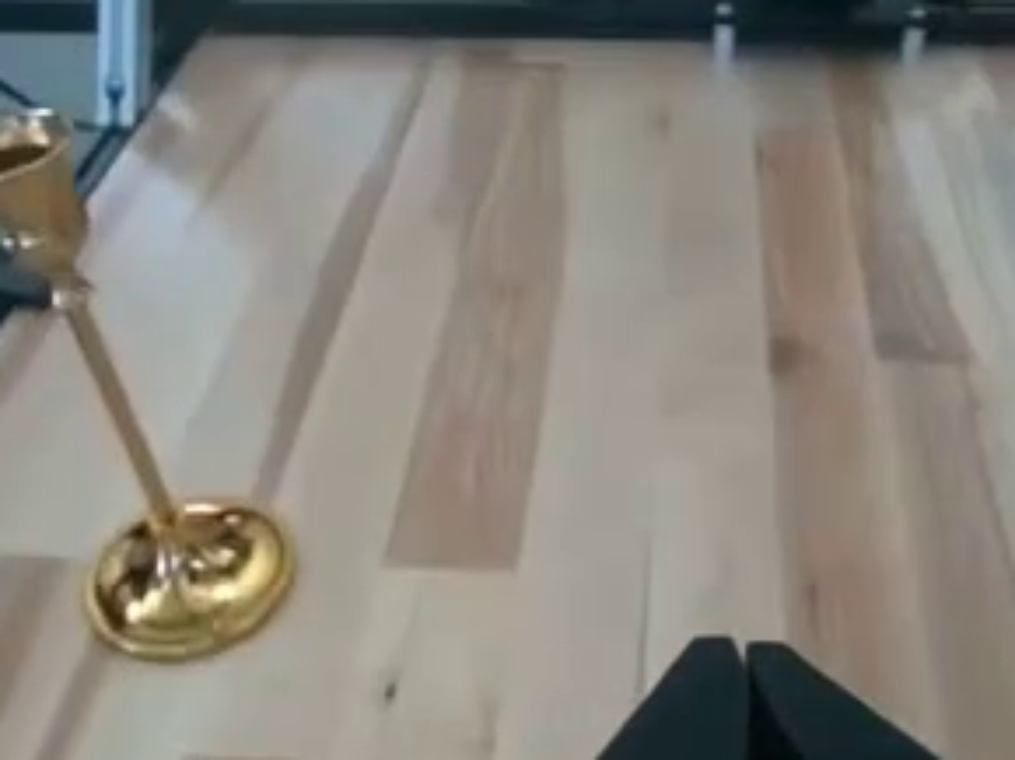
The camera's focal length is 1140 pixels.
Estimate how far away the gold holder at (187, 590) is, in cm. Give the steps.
Real span ~ 16.3 cm
Edge pixels: (28, 111), (216, 654)
Span in the image = sqrt((216 - 28)**2 + (654 - 111)**2) = 575 px
Depth = focal length * real span / span in the image = 1140 * 16.3 / 575 = 32.3 cm
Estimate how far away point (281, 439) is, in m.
0.414
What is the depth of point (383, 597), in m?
0.363
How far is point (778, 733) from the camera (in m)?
0.085
